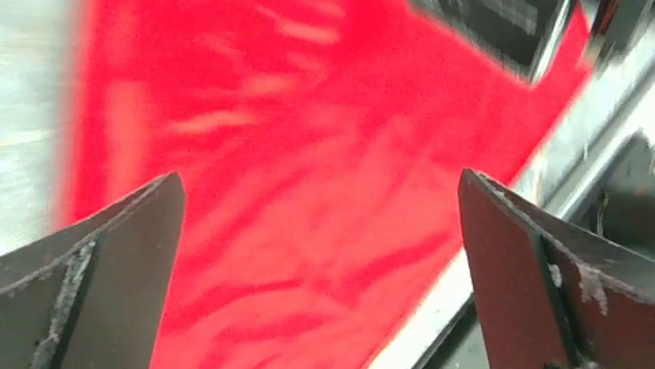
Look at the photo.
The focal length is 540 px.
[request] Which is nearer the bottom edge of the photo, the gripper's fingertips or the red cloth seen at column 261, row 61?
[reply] the gripper's fingertips
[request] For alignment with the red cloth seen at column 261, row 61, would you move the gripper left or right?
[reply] left
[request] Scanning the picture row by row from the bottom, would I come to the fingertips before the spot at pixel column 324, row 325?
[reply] nope
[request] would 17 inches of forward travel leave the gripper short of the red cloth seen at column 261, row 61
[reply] nope
